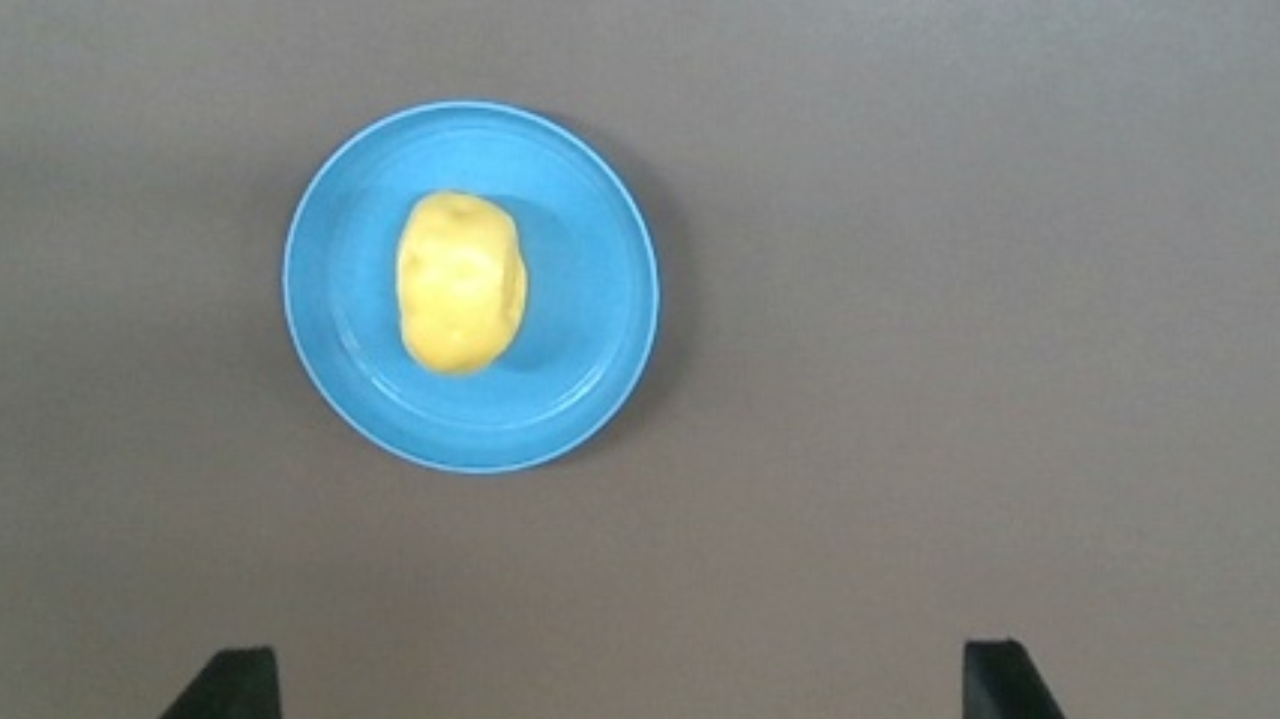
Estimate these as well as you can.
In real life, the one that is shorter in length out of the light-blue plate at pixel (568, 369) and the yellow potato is the yellow potato.
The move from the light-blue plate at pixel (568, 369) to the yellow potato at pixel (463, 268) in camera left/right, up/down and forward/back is 4.4 cm to the left, 5.6 cm up and 5.9 cm back.
